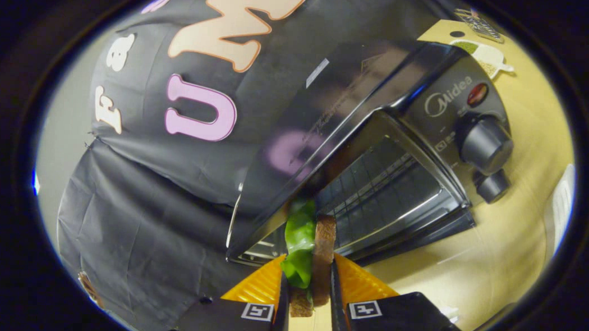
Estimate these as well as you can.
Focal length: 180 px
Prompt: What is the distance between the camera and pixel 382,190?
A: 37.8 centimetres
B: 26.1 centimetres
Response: B

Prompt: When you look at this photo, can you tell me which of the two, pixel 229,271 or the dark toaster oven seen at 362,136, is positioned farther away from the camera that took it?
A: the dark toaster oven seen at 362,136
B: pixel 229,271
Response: B

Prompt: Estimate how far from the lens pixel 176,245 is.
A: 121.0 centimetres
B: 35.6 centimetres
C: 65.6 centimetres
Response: C

